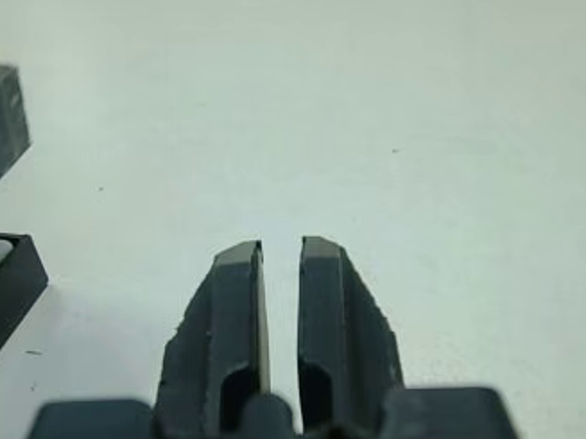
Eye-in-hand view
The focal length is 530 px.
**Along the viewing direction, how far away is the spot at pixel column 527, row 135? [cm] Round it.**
Looks like 28 cm.

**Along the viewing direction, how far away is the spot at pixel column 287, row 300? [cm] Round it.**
Looks like 18 cm.

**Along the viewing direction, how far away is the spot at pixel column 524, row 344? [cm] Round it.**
Looks like 17 cm.

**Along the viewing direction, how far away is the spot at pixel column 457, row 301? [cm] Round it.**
Looks like 18 cm.

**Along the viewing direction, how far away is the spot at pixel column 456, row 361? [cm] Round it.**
Looks like 16 cm.

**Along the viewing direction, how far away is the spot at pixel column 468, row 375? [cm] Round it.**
Looks like 16 cm.

